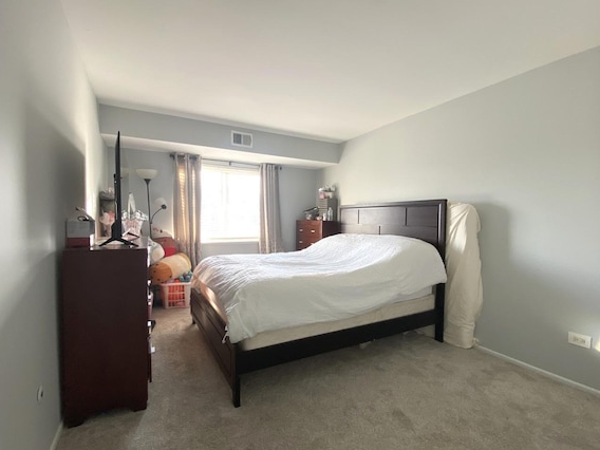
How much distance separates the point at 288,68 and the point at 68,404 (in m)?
2.85

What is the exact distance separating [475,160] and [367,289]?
178 centimetres

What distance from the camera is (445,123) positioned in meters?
3.13

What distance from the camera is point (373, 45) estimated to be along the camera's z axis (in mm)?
2133

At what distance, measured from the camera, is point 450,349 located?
8.93 ft

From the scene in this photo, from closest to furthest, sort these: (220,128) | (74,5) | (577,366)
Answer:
(74,5), (577,366), (220,128)

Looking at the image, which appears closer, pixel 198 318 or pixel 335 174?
pixel 198 318

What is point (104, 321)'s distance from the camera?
1586 mm

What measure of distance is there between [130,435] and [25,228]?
1249 mm

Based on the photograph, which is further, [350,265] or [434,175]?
[434,175]

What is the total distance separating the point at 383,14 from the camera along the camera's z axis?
1816mm

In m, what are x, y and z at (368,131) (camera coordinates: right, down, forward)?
(0.99, -1.37, 4.15)

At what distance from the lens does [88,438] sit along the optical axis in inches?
57.6

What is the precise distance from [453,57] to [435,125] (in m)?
1.01

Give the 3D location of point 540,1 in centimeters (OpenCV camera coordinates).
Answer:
(142, -132, 173)

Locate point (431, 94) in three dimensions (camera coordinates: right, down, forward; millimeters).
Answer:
(1352, -1343, 2952)

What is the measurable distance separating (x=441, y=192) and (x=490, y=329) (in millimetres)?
1457

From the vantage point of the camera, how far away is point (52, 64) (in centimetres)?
155

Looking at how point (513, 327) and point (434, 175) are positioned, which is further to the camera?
point (434, 175)

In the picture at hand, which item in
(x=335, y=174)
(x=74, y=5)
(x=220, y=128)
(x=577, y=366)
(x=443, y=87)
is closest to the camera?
(x=74, y=5)

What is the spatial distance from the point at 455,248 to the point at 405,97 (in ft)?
5.47

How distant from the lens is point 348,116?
3.56 meters

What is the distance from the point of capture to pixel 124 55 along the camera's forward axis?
2222mm
